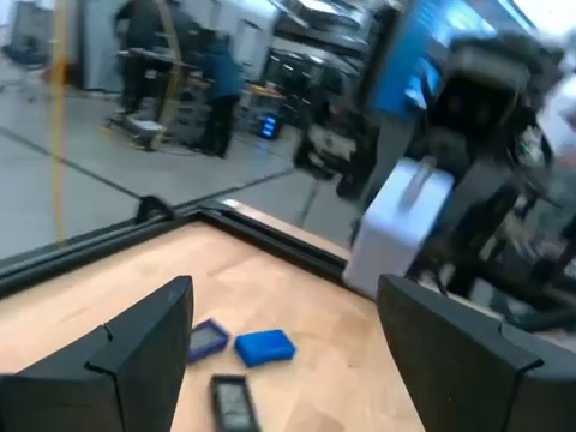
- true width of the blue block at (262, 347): 1.3 in
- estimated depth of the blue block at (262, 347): 16.3 in
